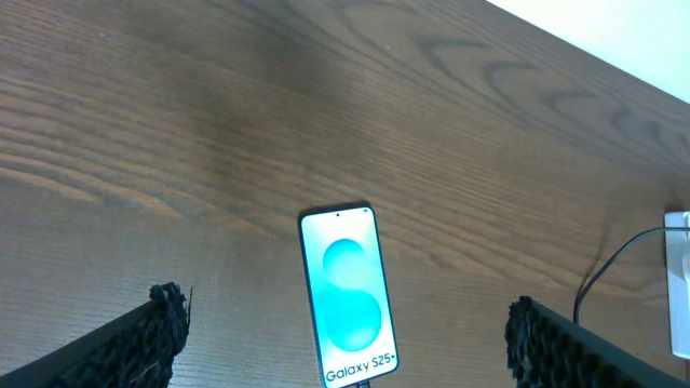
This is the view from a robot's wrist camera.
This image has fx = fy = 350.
Between the spot at pixel column 424, row 133 and the spot at pixel column 320, row 263, the greater distance from the camera belongs to the spot at pixel column 424, row 133.
Measured in 3D, the distance from the spot at pixel column 424, row 133 to the spot at pixel column 324, row 175 is 13 centimetres.
From the viewpoint of this photo, the spot at pixel column 652, row 57 is 51 centimetres away.
Of the pair the spot at pixel column 140, row 237 and the spot at pixel column 324, row 175, the one farther out is the spot at pixel column 324, row 175.
The z-distance from the camera to the spot at pixel column 22, row 261 is 25 centimetres.
